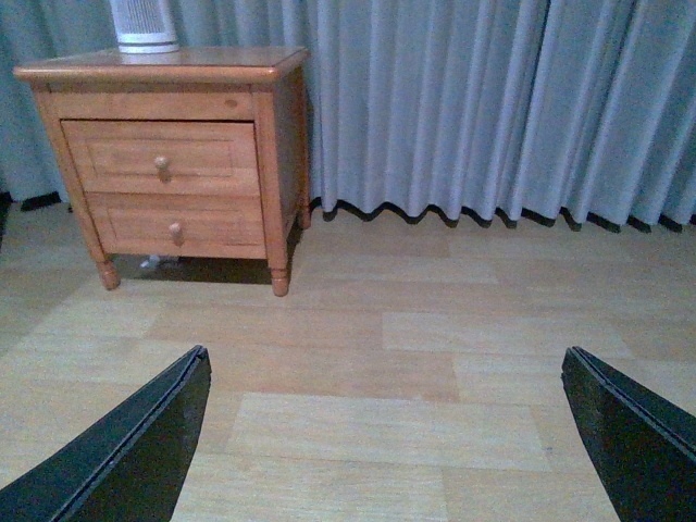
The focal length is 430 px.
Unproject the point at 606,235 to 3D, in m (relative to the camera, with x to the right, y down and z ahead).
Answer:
(0.785, -0.094, 1.309)

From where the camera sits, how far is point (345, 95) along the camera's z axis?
1.083 m

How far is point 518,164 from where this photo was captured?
117.8cm

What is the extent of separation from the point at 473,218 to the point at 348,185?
46.8 cm

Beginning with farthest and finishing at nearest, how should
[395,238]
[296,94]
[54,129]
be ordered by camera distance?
[395,238], [296,94], [54,129]

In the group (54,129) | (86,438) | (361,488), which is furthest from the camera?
(54,129)

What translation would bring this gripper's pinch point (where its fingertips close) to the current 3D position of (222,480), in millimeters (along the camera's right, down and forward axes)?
(-194, 294, 535)

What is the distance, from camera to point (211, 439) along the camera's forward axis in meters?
0.699

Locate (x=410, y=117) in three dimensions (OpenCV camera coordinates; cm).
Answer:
(16.2, -38.7, 112.8)

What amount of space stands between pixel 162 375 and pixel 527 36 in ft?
3.774

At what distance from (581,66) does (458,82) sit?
288 millimetres

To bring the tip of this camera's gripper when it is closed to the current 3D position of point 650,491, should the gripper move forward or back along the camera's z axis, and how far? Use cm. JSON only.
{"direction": "back", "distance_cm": 2.5}

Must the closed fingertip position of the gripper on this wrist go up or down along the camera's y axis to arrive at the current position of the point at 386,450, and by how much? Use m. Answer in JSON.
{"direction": "down", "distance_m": 0.269}

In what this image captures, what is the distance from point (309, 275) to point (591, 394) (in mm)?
1045

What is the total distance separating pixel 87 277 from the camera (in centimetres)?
109.2

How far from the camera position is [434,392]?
790 millimetres

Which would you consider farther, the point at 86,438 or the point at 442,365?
the point at 442,365

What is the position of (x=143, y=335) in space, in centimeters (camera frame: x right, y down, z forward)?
(-43.1, 14.6, 90.5)

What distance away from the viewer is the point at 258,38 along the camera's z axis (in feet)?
3.331

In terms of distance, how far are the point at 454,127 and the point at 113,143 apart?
0.805 meters

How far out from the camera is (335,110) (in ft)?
3.635

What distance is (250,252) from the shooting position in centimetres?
93.1

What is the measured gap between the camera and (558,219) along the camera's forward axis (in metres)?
1.410

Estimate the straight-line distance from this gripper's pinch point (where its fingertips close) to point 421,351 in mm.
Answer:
809

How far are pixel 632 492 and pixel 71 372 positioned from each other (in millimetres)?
944

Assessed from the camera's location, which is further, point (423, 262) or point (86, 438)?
point (423, 262)

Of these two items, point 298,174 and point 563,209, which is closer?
point 298,174
